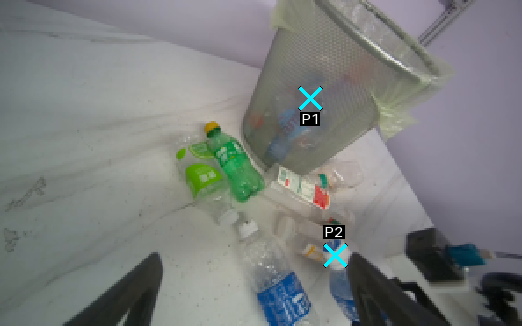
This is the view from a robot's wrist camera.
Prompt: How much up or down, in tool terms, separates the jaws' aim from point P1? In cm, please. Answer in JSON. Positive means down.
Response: {"down_cm": -4.2}

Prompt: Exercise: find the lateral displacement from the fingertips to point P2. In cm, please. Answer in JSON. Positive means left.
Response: {"left_cm": -10.7}

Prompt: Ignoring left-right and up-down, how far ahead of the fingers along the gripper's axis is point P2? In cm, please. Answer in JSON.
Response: {"result_cm": 10.0}

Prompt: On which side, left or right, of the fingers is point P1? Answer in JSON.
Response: {"result": "right"}

